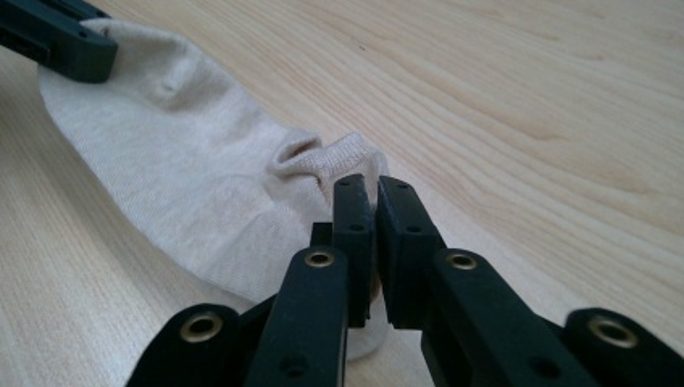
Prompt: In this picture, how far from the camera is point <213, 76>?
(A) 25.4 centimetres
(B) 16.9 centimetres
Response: B

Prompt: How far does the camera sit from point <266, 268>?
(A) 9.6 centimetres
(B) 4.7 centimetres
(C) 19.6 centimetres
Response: A

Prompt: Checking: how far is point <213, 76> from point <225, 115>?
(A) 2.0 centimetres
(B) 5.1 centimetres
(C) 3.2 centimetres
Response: A

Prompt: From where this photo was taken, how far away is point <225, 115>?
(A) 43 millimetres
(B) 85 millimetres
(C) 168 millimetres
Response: C

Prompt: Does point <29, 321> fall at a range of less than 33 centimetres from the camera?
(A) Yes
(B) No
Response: A

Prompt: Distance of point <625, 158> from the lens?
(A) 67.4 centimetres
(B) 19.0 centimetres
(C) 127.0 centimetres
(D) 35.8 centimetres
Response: B

